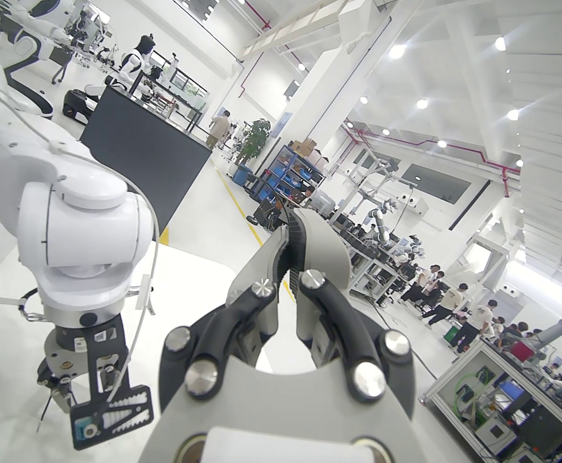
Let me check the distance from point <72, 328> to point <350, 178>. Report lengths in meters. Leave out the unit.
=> 6.60
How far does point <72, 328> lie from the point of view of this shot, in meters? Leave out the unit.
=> 0.21
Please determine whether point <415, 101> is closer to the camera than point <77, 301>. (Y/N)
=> N
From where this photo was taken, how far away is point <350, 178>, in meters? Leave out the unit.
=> 6.23
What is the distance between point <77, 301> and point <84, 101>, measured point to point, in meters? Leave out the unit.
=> 4.16
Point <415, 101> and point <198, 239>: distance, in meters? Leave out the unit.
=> 5.80
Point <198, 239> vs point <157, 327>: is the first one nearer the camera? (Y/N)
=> N
